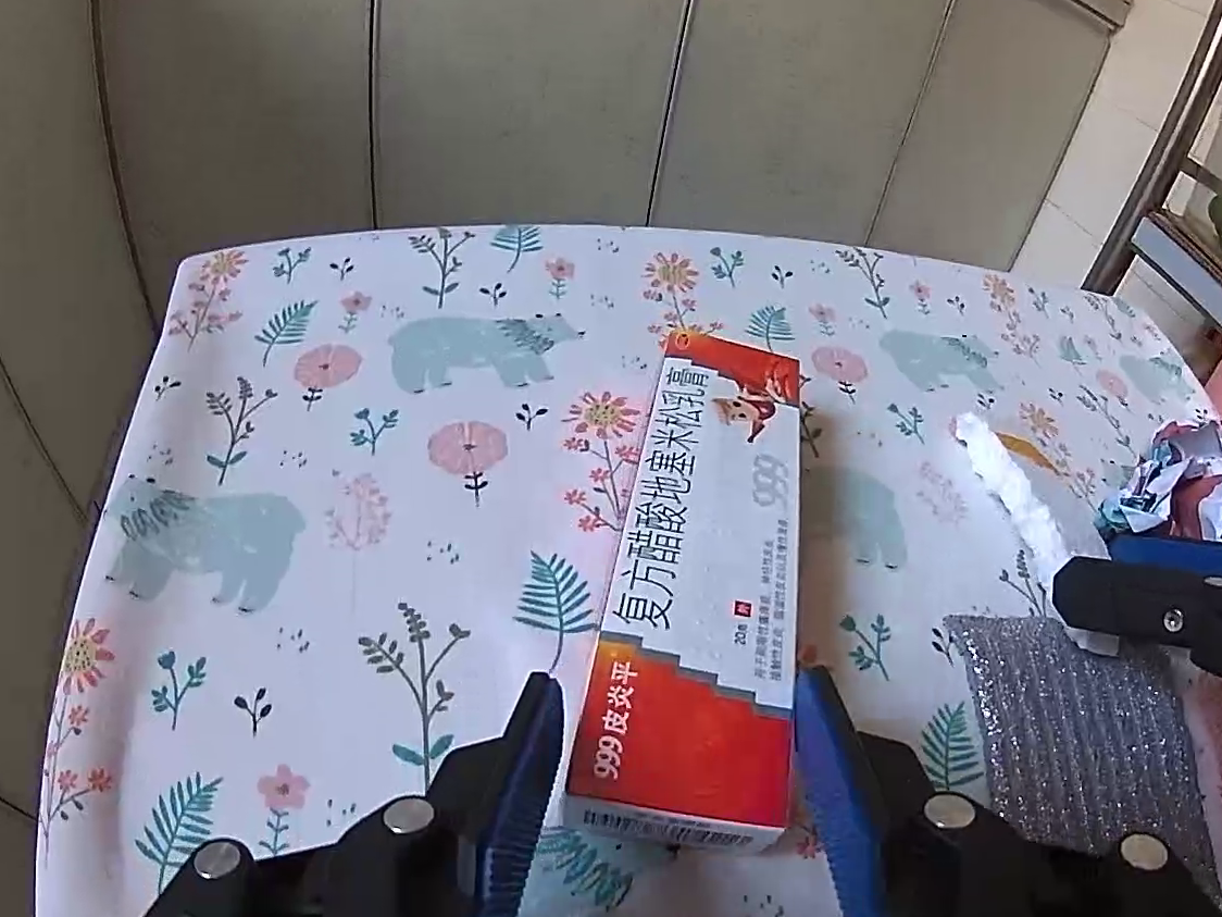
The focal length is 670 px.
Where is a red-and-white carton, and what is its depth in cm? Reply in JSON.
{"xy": [685, 721], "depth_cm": 11.9}
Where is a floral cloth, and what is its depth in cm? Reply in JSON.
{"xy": [376, 471], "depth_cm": 17.0}
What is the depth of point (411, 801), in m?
0.077
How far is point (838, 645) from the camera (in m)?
0.165
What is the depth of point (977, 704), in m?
0.155
